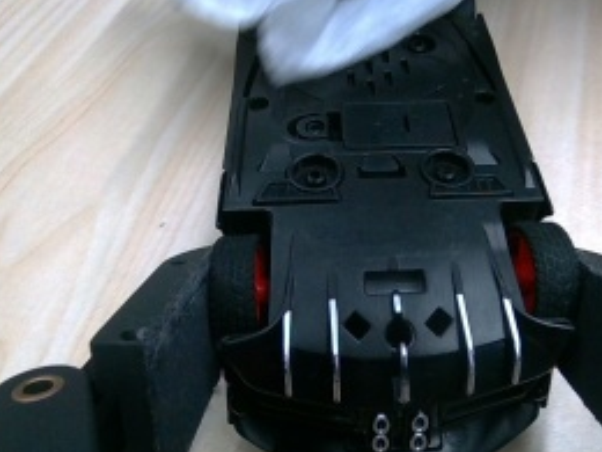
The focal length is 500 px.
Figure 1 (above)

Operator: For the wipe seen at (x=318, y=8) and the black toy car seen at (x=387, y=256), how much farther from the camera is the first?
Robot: 41 millimeters
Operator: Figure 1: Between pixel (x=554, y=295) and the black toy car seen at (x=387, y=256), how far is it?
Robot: 28 millimeters
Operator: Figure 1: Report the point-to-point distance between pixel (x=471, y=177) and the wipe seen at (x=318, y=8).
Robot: 61 millimeters
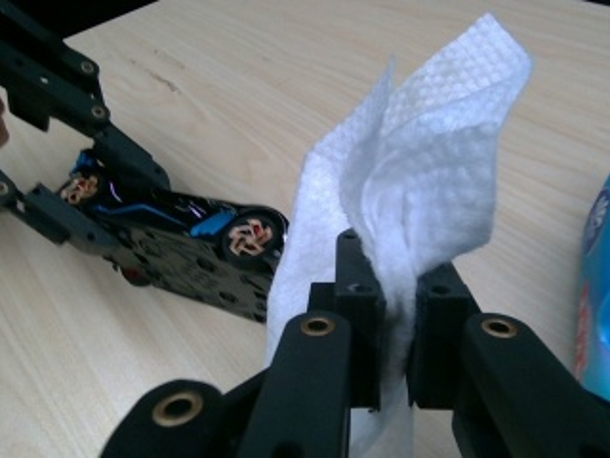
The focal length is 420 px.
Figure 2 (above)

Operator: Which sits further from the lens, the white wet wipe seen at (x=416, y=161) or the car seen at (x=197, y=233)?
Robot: the car
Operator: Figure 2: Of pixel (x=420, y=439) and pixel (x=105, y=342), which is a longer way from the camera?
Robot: pixel (x=105, y=342)
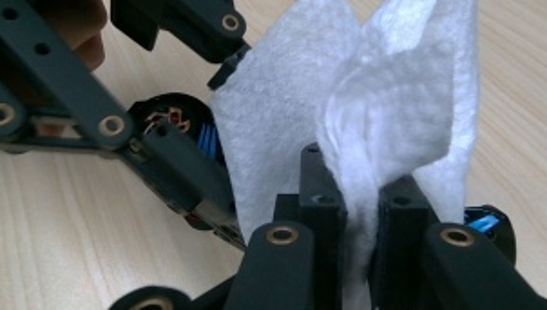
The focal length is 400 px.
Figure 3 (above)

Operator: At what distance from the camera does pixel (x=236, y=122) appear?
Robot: 106 millimeters
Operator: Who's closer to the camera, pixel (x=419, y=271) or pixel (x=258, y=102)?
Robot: pixel (x=419, y=271)
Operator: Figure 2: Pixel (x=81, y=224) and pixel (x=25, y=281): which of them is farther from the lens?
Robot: pixel (x=25, y=281)
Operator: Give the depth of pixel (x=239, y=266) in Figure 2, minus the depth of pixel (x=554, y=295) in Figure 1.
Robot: 87 millimeters
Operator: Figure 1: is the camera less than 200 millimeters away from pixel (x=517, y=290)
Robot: yes
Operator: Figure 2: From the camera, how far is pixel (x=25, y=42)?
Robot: 197 millimeters
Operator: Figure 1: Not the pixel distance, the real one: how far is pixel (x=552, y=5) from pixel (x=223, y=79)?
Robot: 126 millimeters
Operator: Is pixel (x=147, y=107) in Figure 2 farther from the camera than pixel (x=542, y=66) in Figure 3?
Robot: yes
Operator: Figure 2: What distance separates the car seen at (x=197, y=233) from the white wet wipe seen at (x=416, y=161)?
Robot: 103 millimeters
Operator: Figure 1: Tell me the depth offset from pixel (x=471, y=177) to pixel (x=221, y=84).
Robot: 83 millimeters
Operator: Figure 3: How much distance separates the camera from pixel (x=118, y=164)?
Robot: 212 millimeters
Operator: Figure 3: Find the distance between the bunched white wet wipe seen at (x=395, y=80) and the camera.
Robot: 82 millimeters
